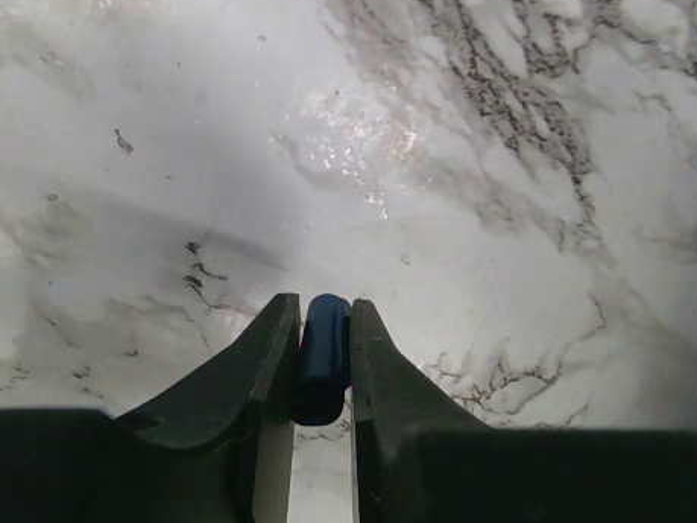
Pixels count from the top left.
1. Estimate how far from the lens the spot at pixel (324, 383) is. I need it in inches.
It's roughly 5 inches from the lens.
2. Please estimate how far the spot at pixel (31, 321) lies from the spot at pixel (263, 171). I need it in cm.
Just about 7 centimetres.
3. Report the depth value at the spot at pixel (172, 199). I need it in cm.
About 16 centimetres from the camera.
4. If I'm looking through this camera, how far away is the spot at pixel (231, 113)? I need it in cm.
Estimated at 16 centimetres.
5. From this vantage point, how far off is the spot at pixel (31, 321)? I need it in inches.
Around 6 inches.
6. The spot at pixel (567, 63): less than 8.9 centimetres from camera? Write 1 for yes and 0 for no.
0
